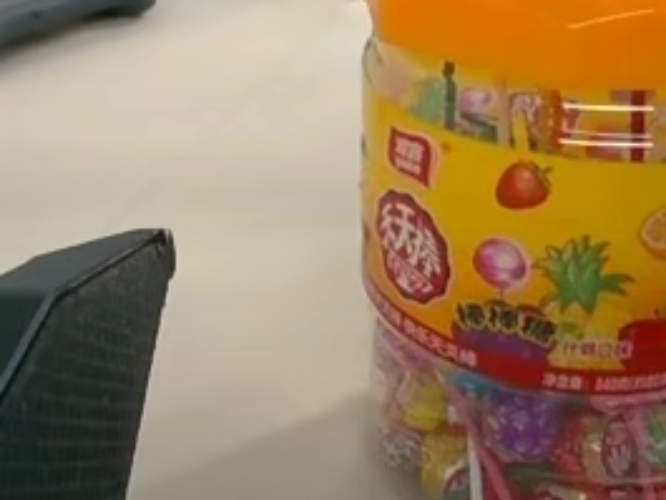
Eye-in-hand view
Operator: Compute the depth of pixel <606, 106> in camera coordinates. In cm, please.
Robot: 23.1 centimeters
Operator: Pixel <654, 302> and pixel <333, 453>: distance? In cm, please.
Robot: 15.4 centimeters
Operator: depth from camera for pixel <556, 365>
In cm, please.
Robot: 27.0 centimeters
Operator: What depth would a depth sensor at the camera report for pixel <488, 347>? In cm, please.
Robot: 27.6 centimeters
Operator: What is the distance between the camera and pixel <654, 302>? In cm, please.
Robot: 25.6 centimeters
Operator: Can you tell how far pixel <398, 91> is from the camera? In cm, please.
Robot: 26.5 centimeters
Operator: Order pixel <403, 237> and pixel <333, 453> by distance to the camera: which is closest?
Robot: Pixel <403, 237>
